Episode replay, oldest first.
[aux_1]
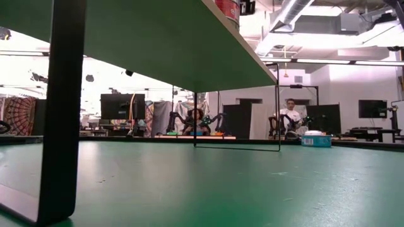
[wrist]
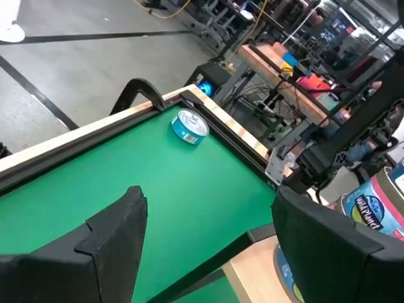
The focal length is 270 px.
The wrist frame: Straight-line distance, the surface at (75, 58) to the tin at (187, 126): 1.9 m.
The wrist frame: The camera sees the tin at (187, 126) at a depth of 0.6 m.
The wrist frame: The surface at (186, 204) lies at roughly 0.5 m from the camera.
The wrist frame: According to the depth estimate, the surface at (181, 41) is 4.0 m from the camera.
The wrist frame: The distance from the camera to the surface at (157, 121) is 0.6 m.
